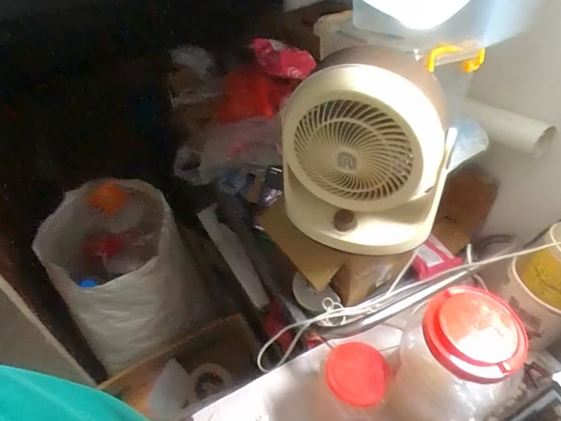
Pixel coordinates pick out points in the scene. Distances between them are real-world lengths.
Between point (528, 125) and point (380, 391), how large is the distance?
0.50m

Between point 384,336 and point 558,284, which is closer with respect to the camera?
point 558,284

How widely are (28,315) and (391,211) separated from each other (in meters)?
0.73

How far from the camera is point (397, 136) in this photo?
504 mm

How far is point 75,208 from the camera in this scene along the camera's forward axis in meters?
1.02

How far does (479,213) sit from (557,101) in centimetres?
26.1

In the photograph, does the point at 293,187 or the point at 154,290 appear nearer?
the point at 293,187

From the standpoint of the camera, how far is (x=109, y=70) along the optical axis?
0.92 metres

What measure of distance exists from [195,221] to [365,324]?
2.407 ft

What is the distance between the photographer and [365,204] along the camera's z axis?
2.007 feet

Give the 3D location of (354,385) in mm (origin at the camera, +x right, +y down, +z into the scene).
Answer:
(104, 243, 560)

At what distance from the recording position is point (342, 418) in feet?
2.08

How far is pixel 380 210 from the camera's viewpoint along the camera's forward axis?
0.62 metres

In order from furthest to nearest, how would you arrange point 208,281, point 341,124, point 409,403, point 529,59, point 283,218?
point 208,281 → point 283,218 → point 529,59 → point 409,403 → point 341,124

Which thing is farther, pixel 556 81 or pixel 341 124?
pixel 556 81

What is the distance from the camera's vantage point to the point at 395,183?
0.56 m

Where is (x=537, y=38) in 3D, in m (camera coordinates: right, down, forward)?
(0.402, -0.268, 0.630)

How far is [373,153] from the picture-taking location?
0.53 meters

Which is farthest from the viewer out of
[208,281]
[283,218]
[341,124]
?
[208,281]

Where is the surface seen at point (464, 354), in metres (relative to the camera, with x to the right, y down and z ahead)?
(0.230, 0.180, 0.505)

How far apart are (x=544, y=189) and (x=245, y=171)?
627 mm

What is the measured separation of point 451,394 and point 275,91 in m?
0.66

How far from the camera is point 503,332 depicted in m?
0.51
